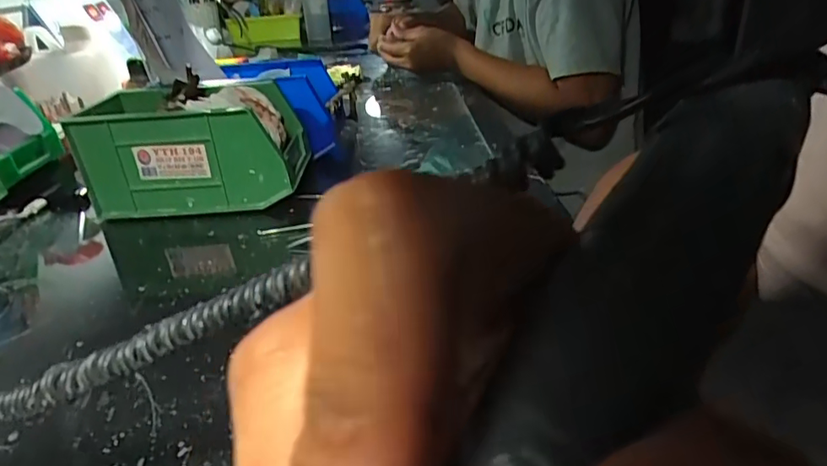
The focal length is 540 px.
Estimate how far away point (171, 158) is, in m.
0.422
